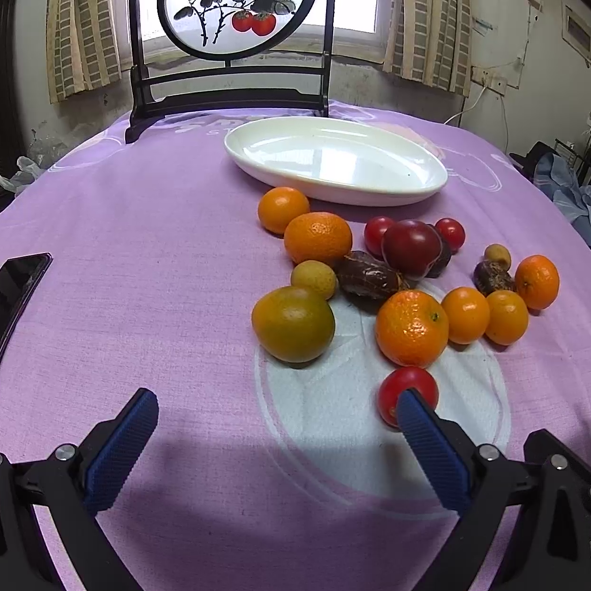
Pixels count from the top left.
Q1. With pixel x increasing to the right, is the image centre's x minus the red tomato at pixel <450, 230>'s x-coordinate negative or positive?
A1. Negative.

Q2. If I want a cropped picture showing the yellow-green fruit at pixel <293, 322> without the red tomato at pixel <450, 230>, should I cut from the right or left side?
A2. Right.

